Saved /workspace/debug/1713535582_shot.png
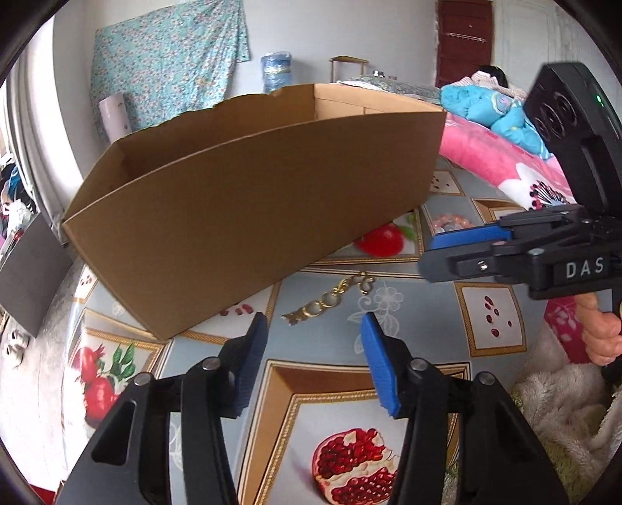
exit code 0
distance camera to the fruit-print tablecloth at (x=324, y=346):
14.4 centimeters
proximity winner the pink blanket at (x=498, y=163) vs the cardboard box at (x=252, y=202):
the cardboard box
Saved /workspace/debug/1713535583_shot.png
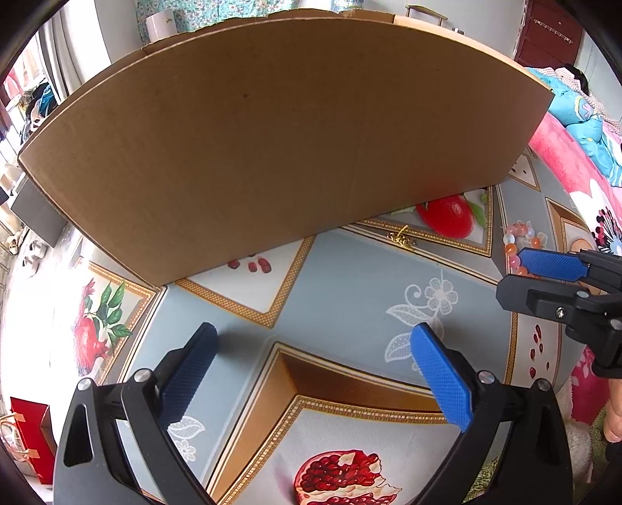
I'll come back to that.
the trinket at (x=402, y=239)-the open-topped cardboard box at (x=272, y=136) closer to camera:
the open-topped cardboard box
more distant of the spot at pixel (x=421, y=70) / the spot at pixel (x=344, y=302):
the spot at pixel (x=344, y=302)
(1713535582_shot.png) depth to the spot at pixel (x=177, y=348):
14.2 centimeters
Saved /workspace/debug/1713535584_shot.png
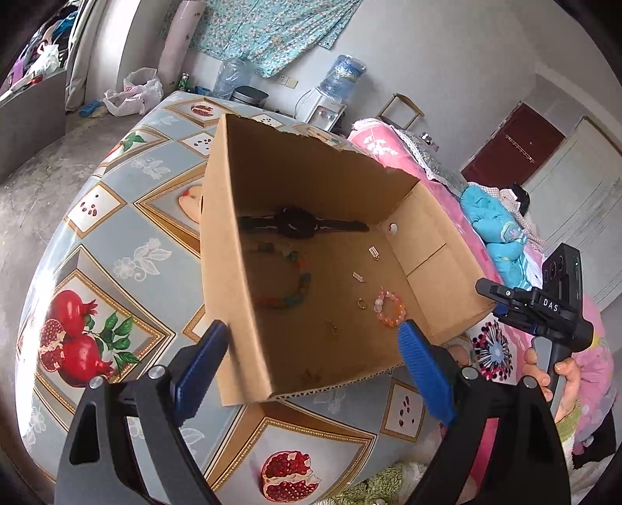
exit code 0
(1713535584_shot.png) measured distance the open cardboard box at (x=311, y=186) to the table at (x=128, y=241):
21.2 centimeters
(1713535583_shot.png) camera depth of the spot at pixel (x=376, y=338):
11.1 centimeters
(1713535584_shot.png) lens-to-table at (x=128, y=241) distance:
17.8 centimeters
